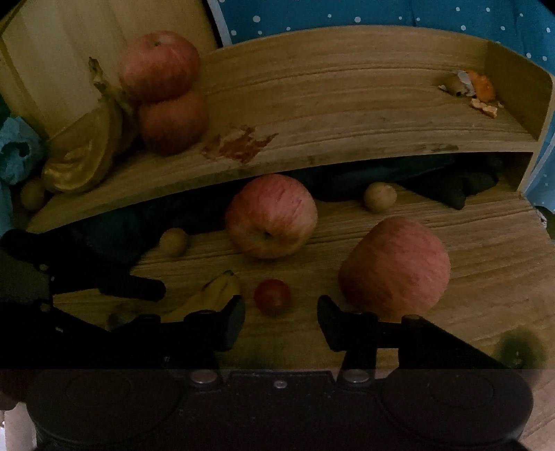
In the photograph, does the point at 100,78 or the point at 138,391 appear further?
the point at 100,78

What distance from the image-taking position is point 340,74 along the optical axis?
0.213 meters

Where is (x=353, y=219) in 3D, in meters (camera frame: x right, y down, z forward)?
(0.062, -0.016, 0.214)

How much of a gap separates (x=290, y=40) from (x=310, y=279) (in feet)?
0.702

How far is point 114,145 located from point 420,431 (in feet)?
0.933

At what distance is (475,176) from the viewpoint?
0.597 ft

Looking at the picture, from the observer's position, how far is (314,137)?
0.612 ft

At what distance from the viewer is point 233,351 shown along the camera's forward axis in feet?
0.565

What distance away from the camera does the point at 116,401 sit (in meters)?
0.040

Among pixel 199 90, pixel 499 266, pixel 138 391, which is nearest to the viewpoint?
pixel 138 391

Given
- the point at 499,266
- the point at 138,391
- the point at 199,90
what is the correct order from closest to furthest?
the point at 138,391 → the point at 499,266 → the point at 199,90

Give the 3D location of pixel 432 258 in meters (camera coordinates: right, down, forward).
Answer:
(0.079, 0.011, 0.119)

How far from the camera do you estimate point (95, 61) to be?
15.5 cm

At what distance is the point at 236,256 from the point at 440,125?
20.7 centimetres

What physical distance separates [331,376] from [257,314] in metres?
0.135

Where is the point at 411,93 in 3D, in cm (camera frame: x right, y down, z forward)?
(12.6, -14.0, 19.9)

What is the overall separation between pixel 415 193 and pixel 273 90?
168 mm

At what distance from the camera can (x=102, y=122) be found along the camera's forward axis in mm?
184

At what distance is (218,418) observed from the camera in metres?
0.042

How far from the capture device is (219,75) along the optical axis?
21.3 cm

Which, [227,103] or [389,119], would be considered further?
[227,103]

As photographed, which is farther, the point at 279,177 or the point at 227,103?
the point at 227,103

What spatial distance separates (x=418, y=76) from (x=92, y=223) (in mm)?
374
